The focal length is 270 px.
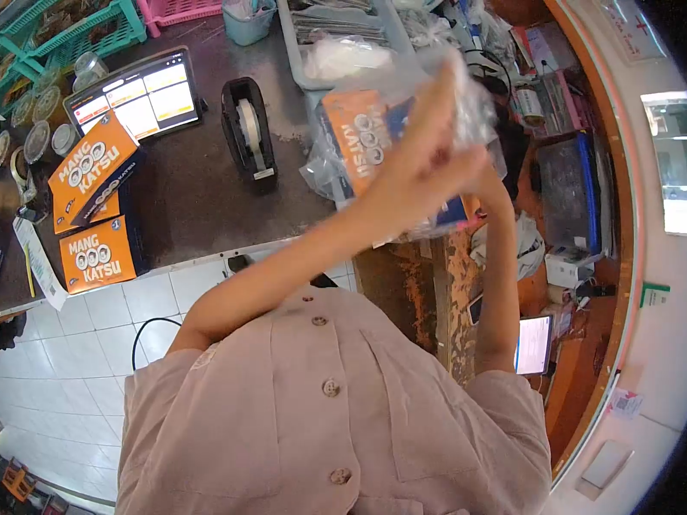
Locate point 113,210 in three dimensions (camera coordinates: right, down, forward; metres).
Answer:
(-0.375, -0.077, 0.308)

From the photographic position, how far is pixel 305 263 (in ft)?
0.697

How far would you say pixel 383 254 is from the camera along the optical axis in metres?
1.320

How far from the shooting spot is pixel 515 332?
1.027ft

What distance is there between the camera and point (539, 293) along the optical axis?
830mm

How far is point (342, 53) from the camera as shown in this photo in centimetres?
40.4

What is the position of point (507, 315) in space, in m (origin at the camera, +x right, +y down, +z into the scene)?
(0.228, 0.079, 0.309)

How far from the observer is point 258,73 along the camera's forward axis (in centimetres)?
43.8

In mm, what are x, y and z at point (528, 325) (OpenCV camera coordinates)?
(630, 225, 712)

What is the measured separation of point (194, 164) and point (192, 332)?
32.5 cm

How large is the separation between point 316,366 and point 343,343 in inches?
1.45

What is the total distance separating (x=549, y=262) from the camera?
80.1 centimetres

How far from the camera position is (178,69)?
0.285m

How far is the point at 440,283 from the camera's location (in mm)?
675
